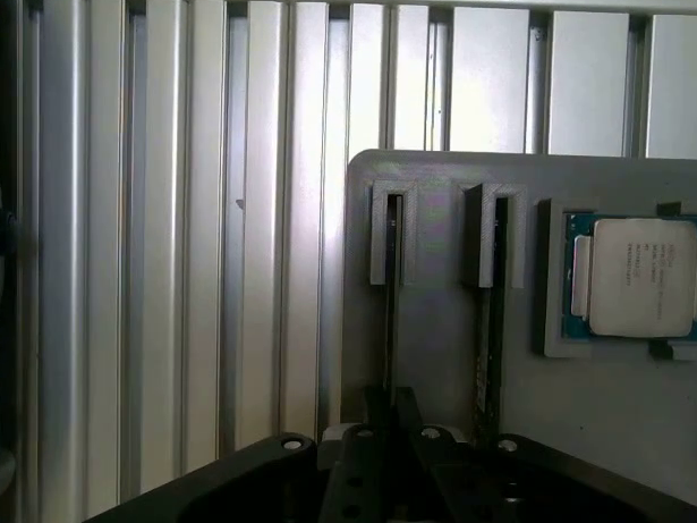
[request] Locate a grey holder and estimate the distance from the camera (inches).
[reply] x=440, y=329, 7 inches
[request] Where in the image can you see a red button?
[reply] I don't see a red button.
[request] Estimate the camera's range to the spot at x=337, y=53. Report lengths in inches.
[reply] Approximately 7 inches
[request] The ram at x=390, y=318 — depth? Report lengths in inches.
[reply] Approximately 7 inches
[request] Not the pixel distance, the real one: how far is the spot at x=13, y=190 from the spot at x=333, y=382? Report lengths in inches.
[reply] Approximately 6 inches
